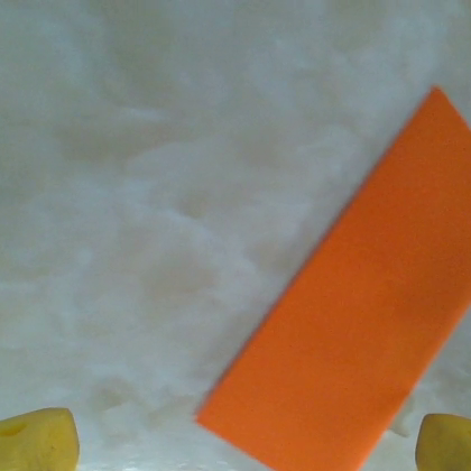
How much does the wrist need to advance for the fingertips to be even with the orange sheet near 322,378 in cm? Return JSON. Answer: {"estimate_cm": 10.1}
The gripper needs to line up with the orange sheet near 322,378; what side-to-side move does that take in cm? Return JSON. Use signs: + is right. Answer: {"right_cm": 3.6}
